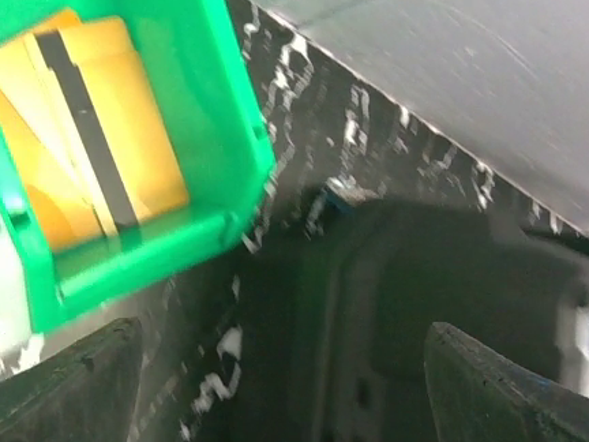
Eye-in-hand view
> What depth does the camera see pixel (74, 416) at in mm? Tell me briefly.
From where the picture was taken, pixel (74, 416) is about 101 millimetres away.
> Compare the depth of pixel (0, 343) and pixel (387, 79); which is closer to the camera? Tell me briefly.
Between pixel (387, 79) and pixel (0, 343), the nearer to the camera turns out to be pixel (0, 343).
> If I drew a straight line from pixel (554, 288) to pixel (0, 343), how long would it be in mm? Tell me briefly.
In the real scene, pixel (554, 288) and pixel (0, 343) are separated by 221 millimetres, point to point.
> Which object, pixel (122, 356) or pixel (554, 288), has more distance to the camera? Tell me briefly.
Of the two, pixel (122, 356) and pixel (554, 288), the farther is pixel (554, 288).
> Work out how far pixel (370, 333) is from the camera's viewpoint. I need it in mm. Tell me briefly.
The depth of pixel (370, 333) is 253 millimetres.
> Pixel (484, 225) is less than 300 millimetres from camera, true? True or false?
True.
